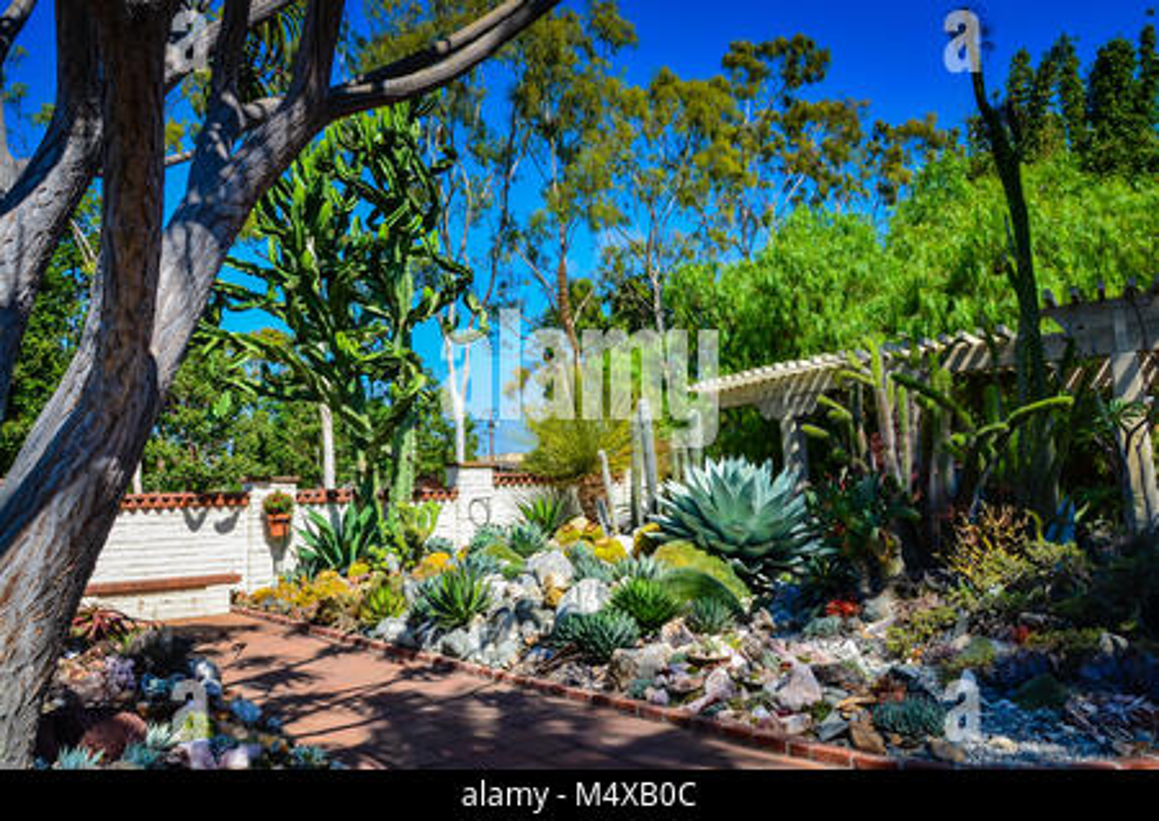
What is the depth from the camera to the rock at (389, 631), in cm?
751.2
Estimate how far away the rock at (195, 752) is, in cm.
344.9
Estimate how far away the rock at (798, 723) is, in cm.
412.1
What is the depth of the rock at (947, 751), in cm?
357.6
